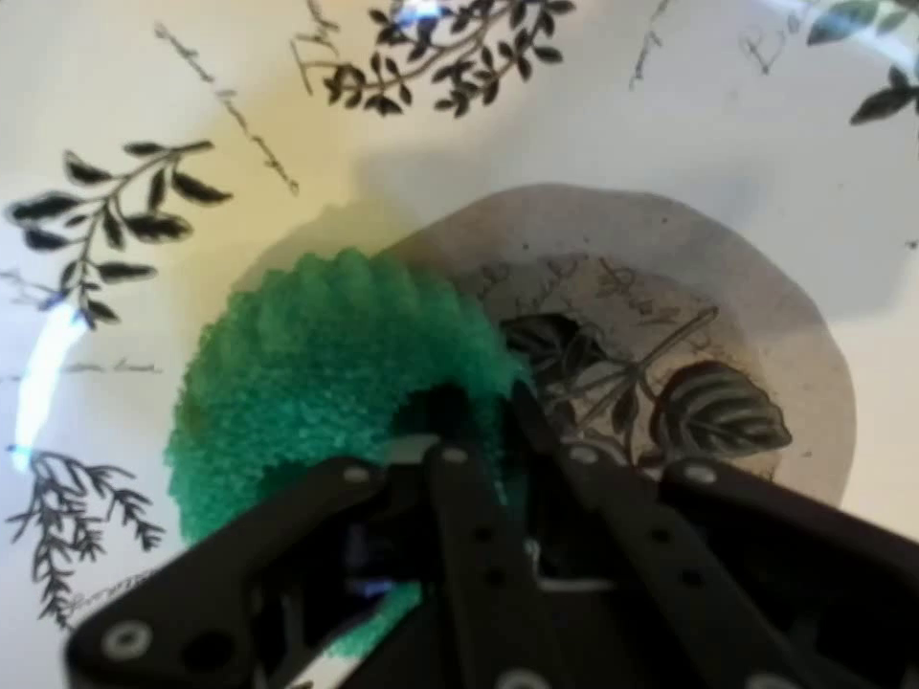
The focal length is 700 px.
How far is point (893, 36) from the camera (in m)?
0.139
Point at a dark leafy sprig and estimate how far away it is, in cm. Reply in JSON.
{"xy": [82, 218], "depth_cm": 16.9}
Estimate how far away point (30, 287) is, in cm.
17.2
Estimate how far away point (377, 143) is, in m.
0.171
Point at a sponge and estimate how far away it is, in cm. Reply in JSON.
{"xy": [355, 331], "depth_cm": 14.9}
